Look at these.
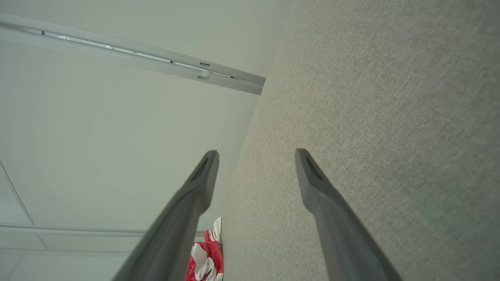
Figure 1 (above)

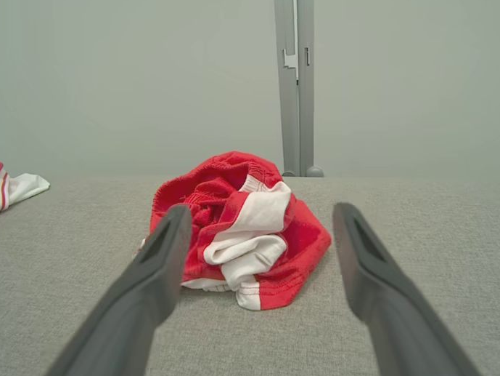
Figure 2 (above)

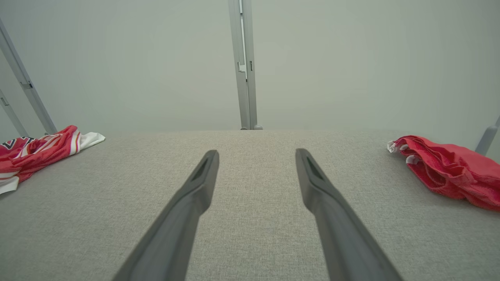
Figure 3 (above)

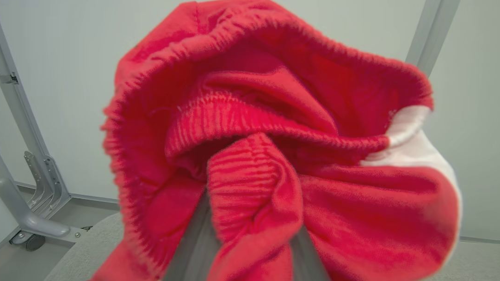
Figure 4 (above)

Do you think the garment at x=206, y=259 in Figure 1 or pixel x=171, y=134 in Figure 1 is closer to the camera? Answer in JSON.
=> {"result": "garment at x=206, y=259 in Figure 1"}
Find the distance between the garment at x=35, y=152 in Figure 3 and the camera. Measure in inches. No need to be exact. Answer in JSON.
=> {"result_in": 16}
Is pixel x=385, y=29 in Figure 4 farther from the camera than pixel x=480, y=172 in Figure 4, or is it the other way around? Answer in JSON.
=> {"result": "pixel x=480, y=172 in Figure 4"}
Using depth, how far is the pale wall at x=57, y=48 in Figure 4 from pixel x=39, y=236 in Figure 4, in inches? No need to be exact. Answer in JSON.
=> {"result_in": 23}
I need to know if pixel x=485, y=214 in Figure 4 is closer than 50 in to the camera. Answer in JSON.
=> {"result": true}
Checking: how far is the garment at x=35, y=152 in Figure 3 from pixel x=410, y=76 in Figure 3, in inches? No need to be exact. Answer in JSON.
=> {"result_in": 44}
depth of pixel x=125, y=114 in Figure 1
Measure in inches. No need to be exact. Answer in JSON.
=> {"result_in": 29}
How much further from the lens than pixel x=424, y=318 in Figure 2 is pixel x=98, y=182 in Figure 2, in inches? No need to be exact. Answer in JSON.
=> {"result_in": 19}
